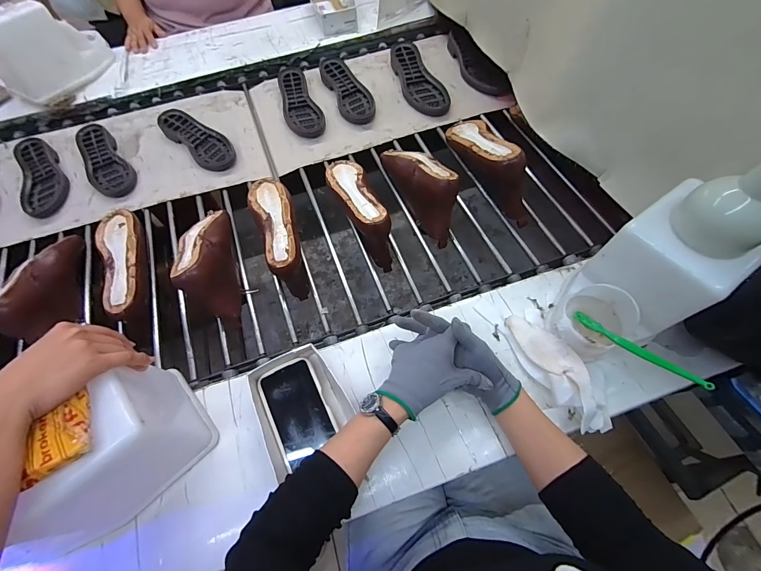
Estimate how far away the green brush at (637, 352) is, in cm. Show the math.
Edges: (573, 314), (712, 390)
Actual size across the view: about 20.6 cm
Apparent size = sqrt((712 - 573)^2 + (390 - 314)^2) = 158 px
Focal length: about 340 px
Distance = focal length * actual size / apparent size = 340 * 20.6 / 158 = 44.3 cm
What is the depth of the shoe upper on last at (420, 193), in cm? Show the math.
Edges: (386, 151), (444, 248)
Actual size across the view: about 22.6 cm
Apparent size = sqrt((444 - 386)^2 + (248 - 151)^2) = 113 px
Distance = focal length * actual size / apparent size = 340 * 22.6 / 113 = 68.0 cm
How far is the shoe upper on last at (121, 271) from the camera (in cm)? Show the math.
Edges: (116, 210), (130, 320)
Actual size across the view: about 20.7 cm
Apparent size = sqrt((130 - 116)^2 + (320 - 210)^2) = 111 px
Distance = focal length * actual size / apparent size = 340 * 20.7 / 111 = 63.4 cm
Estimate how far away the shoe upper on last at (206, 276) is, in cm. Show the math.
Edges: (216, 210), (236, 329)
Actual size across the view: about 21.6 cm
Apparent size = sqrt((236 - 216)^2 + (329 - 210)^2) = 121 px
Distance = focal length * actual size / apparent size = 340 * 21.6 / 121 = 60.7 cm
